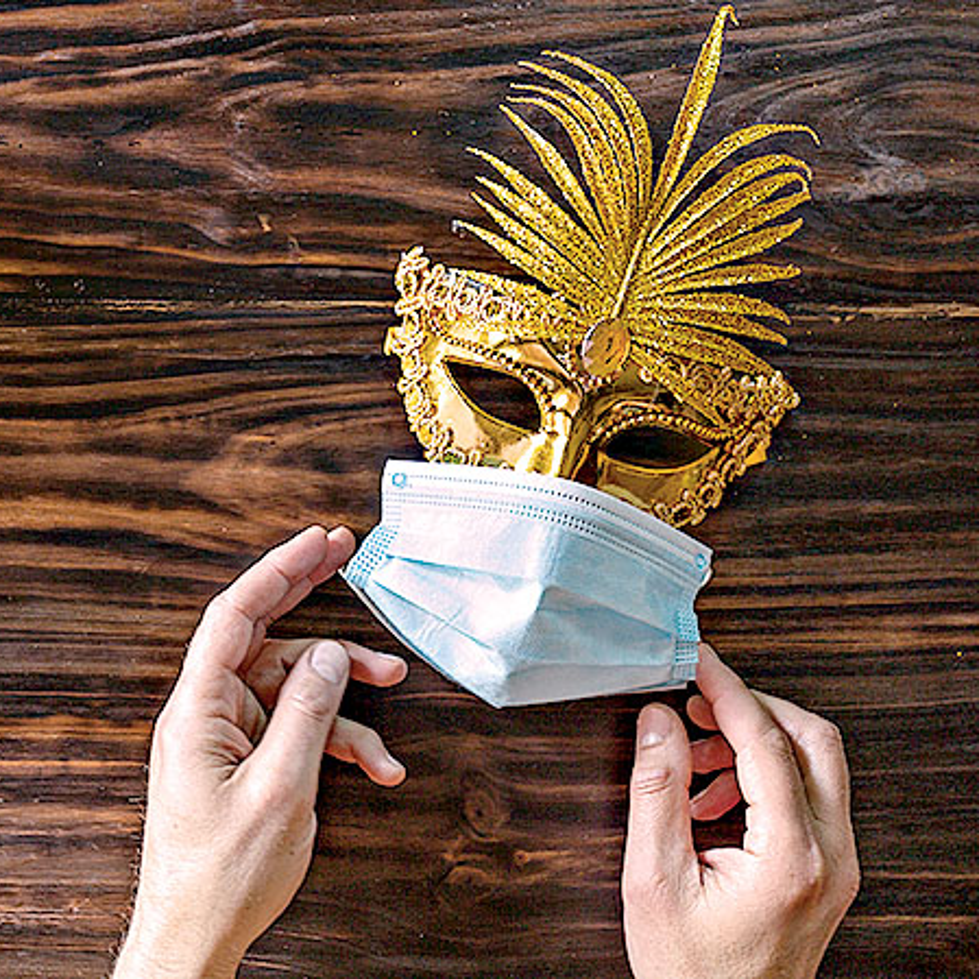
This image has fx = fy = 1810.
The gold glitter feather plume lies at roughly 872 millimetres from the camera.
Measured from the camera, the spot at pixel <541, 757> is 935 millimetres away.
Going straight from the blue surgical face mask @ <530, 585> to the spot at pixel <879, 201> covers 275 millimetres.
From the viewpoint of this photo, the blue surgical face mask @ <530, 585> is 851 millimetres away.
